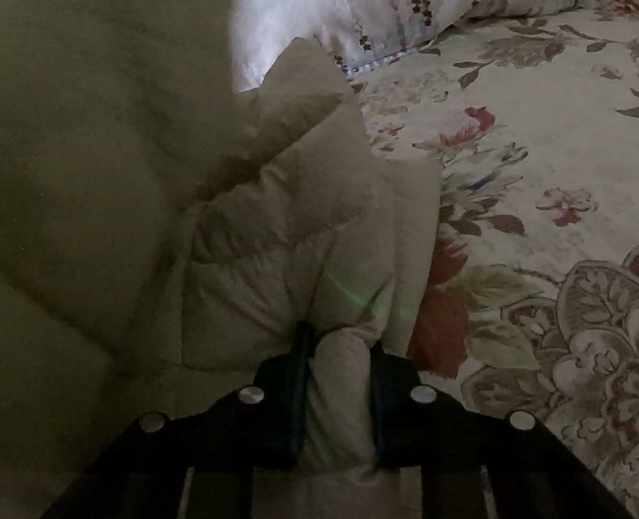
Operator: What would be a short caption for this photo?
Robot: Gripper grasping cream quilted fabric
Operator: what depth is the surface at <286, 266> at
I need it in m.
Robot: 0.128
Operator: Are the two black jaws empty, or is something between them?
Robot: A fold of pale quilted fabric is between them.
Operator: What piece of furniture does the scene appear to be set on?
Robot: Bed
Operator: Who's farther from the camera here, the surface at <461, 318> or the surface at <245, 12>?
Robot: surface at <245, 12>
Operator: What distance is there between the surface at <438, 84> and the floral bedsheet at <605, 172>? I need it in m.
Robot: 0.159
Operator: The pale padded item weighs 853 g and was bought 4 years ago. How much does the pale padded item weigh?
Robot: It weighs 853 g.
